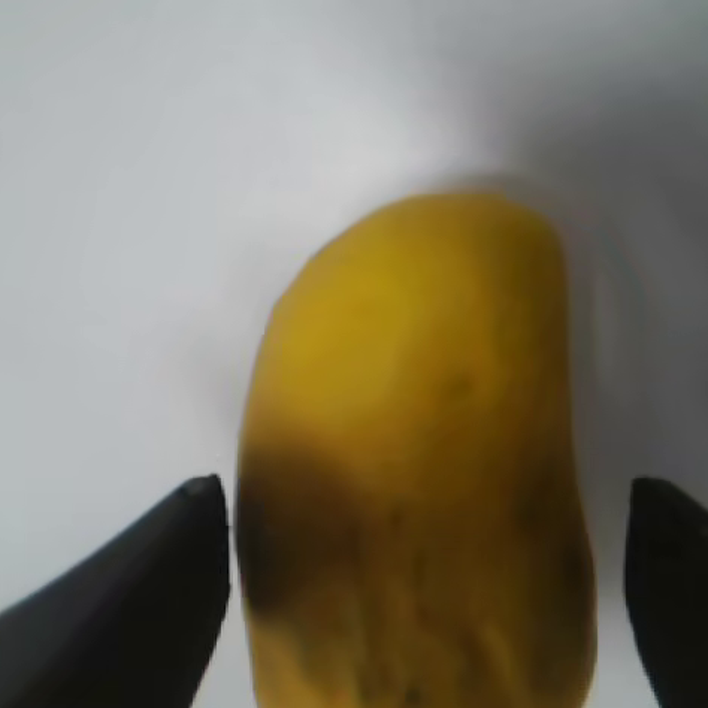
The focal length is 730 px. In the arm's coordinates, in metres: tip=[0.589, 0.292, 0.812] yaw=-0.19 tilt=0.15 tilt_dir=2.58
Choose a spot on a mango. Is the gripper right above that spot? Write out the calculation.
Mango: pixel (415, 478)
Where the gripper would land: (424, 551)
Error right in the image ≈ 0.000 m
Error up in the image ≈ 0.017 m
Image right, in the arm's axes = (cos(yaw), sin(yaw)) = (cos(-0.19), sin(-0.19)) = (0.982, -0.189)
Image up, in the arm's axes = (-sin(yaw), cos(yaw)) = (0.189, 0.982)
Move = error right × image right + error up × image up = 0.000 × (0.982, -0.189) + 0.017 × (0.189, 0.982) = (0.003, 0.017) m
Goal = tip + move = (0.589, 0.292) + (0.003, 0.017) = (0.592, 0.309) m
Length of the move = √(0.003² + 0.017²) = 0.017 m
Lined up (within 0.02 m)? 0.017 < 0.02, so yes
